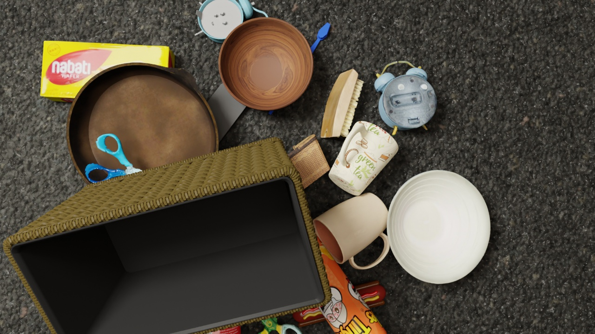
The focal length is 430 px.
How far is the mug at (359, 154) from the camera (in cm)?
66.1
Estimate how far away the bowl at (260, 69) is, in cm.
69.4
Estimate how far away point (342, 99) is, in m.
0.688
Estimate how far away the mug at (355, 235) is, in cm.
67.3
